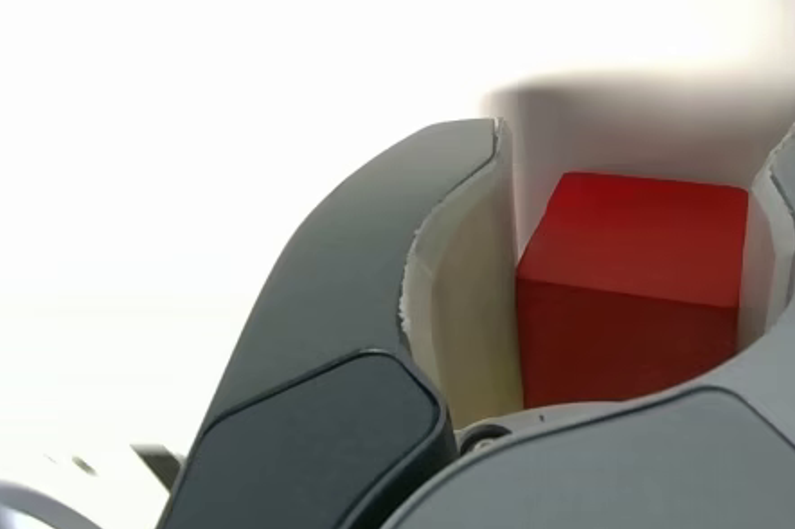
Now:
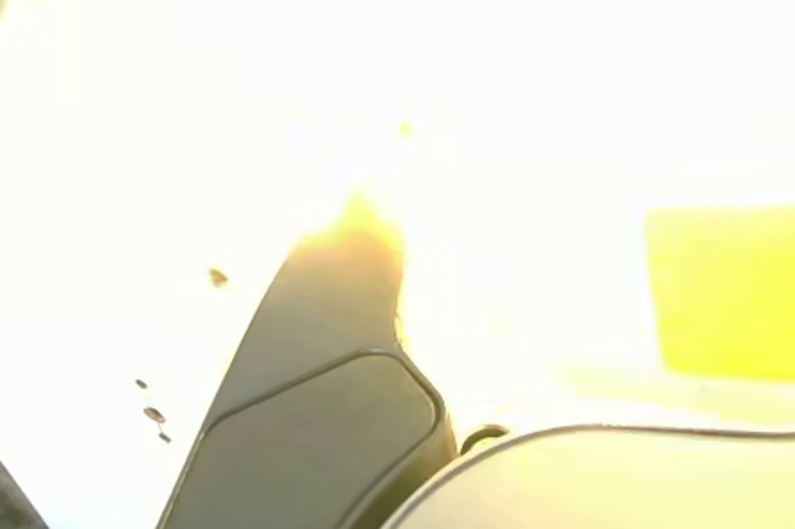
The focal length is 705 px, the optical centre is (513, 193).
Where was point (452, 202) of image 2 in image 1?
out of view
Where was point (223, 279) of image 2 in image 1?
out of view
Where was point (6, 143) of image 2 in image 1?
out of view
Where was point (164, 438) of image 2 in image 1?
out of view
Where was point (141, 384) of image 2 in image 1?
out of view
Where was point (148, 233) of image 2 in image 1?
out of view
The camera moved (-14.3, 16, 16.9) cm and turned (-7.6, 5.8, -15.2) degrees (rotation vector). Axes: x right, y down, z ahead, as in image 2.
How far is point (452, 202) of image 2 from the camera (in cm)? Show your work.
In image 1: out of view, so can't triangulate
Estimated depth ≈ 18.2 cm
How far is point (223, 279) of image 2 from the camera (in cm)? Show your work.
In image 1: out of view, so can't triangulate
Estimated depth ≈ 23.9 cm
